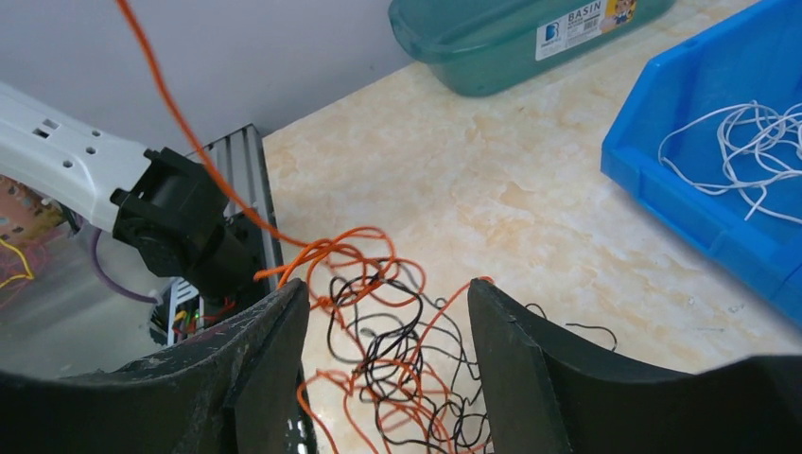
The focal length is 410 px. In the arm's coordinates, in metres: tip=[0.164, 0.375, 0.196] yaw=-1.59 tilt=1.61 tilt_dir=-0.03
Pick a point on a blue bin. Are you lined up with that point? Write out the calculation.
Blue bin: at (736, 65)
Going straight down, the gripper lands at: (471, 434)
Offset right in the picture ≈ 0.246 m
Offset up in the picture ≈ 0.218 m
Picture right, in the arm's axes = (cos(yaw), sin(yaw)) = (cos(-1.59), sin(-1.59)) = (-0.019, -1.000)
Picture up, in the arm's axes = (-sin(yaw), cos(yaw)) = (1.000, -0.019)
Move = offset right · picture right + offset up · picture up = 0.246 · (-0.019, -1.000) + 0.218 · (1.000, -0.019) = (0.213, -0.250) m
New position = tip + move = (0.164, 0.375) + (0.213, -0.250) = (0.377, 0.125) m
Length of the move = √(0.213² + (-0.250)²) = 0.328 m
Lined up (within 0.02 m)? 0.328 ≥ 0.02, so no
